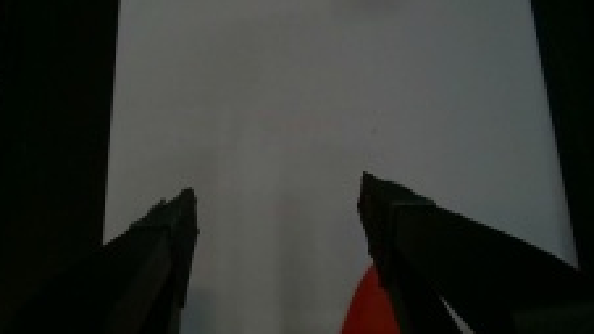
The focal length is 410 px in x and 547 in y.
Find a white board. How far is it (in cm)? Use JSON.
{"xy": [274, 51], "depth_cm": 29.2}
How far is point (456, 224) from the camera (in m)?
0.101
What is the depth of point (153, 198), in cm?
28.4
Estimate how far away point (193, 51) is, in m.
0.306
